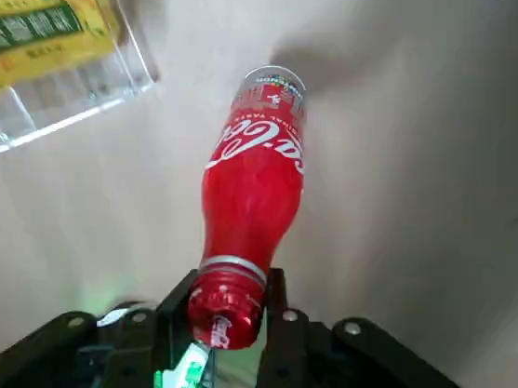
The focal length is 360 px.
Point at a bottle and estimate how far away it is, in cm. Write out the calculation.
Location: (251, 187)
Opposite edges: (202, 201), (296, 213)
Size in pixels = √((296 − 202)² + (213 − 201)²) = 95 px
Physical size ≈ 4.4 cm
Depth = focal length × physical size ÷ size in pixels = 360 × 4.4 ÷ 95 = 16.7 cm
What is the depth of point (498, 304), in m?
0.38
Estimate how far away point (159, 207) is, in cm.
41.1
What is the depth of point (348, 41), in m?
0.28
